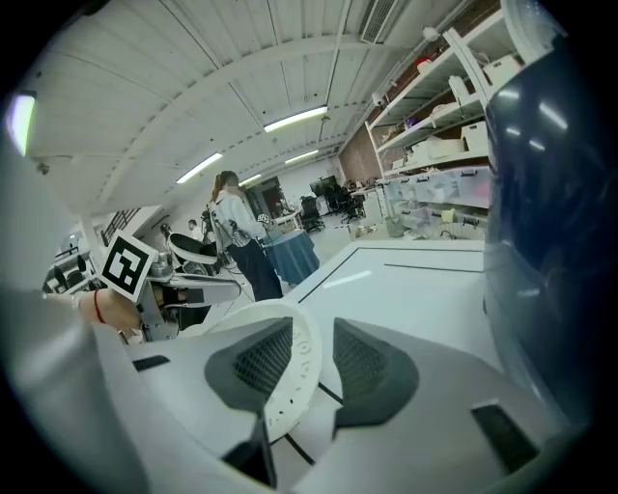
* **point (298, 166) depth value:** 189 inches.
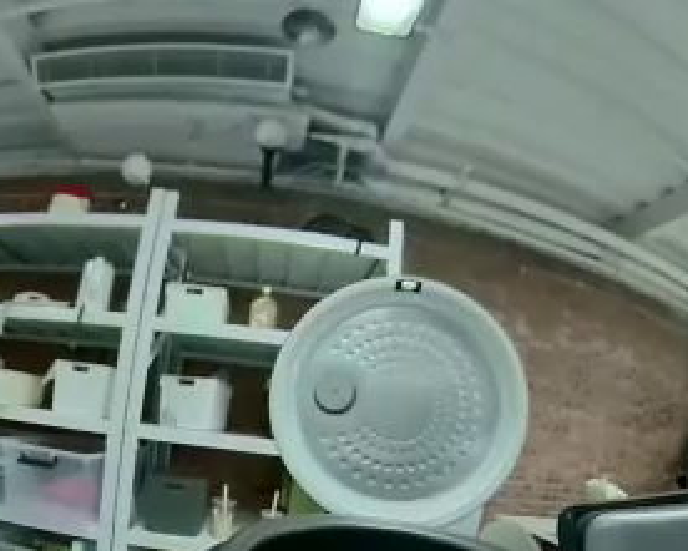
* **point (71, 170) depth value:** 83 inches.
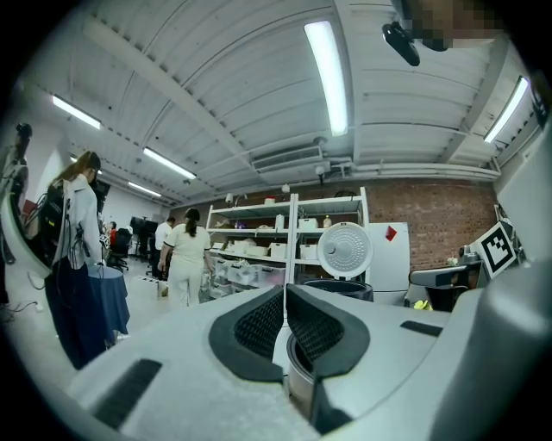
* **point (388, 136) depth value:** 59 inches.
